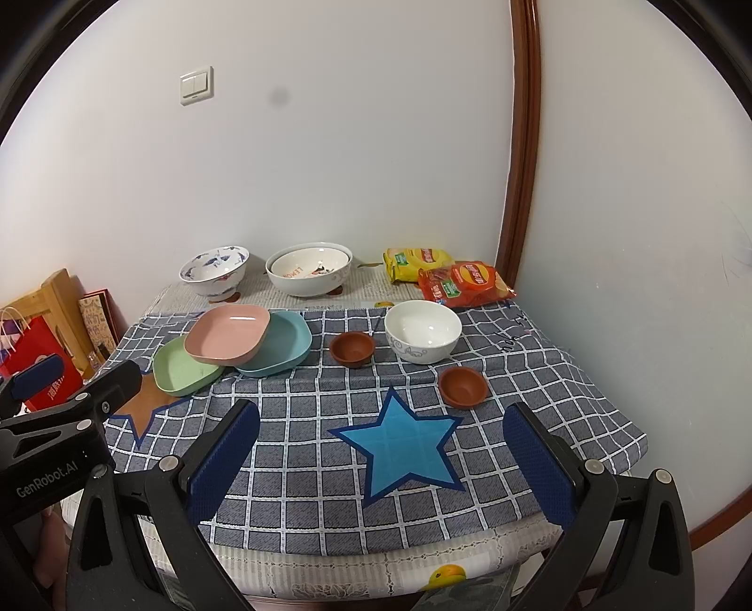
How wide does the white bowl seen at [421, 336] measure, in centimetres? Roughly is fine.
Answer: about 12 centimetres
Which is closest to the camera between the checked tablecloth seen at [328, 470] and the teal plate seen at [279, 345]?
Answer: the checked tablecloth
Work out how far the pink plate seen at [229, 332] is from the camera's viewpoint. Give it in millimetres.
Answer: about 456 millimetres
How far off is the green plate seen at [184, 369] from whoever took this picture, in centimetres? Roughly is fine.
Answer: about 42 centimetres
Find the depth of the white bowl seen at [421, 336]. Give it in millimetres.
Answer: about 489 millimetres
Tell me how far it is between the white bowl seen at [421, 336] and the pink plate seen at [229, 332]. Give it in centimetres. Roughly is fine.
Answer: about 33 centimetres
